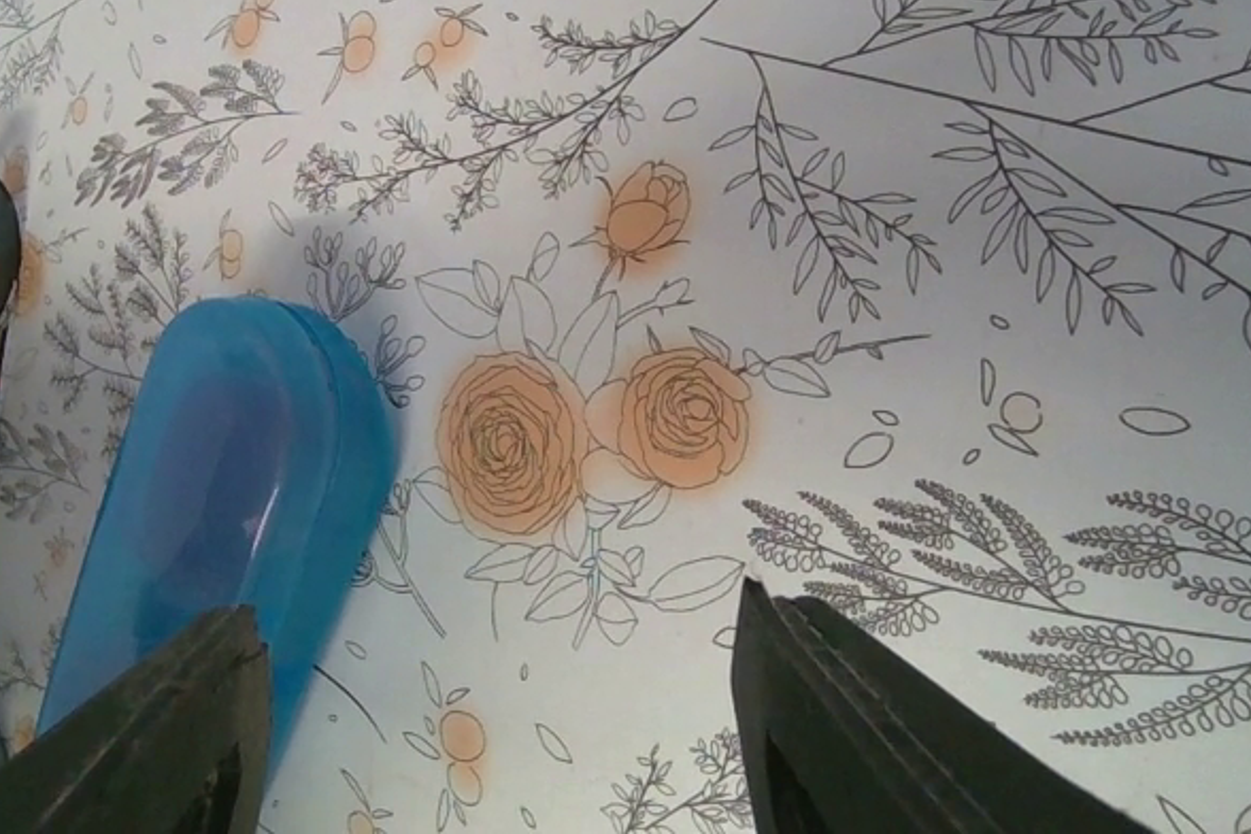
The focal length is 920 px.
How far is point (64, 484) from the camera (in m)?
0.303
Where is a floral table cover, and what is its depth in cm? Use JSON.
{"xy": [798, 147], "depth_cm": 15.9}
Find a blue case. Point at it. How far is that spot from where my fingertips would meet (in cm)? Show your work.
Where the fingertips would meet: at (518, 656), depth ≈ 9.5 cm
Blue case: at (254, 466), depth ≈ 19.9 cm
Ahead = object depth − fingertip depth = 19.9 − 9.5 = 10.4 cm
Right of the fingertips ≈ -5.5 cm
Down from the fingertips ≈ -0.4 cm
Total distance = √(ahead² + right² + down²) = √(10.4² + (-5.5)² + (-0.4)²) = 11.8 cm
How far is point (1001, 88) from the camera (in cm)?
14.0
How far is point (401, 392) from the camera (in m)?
0.214
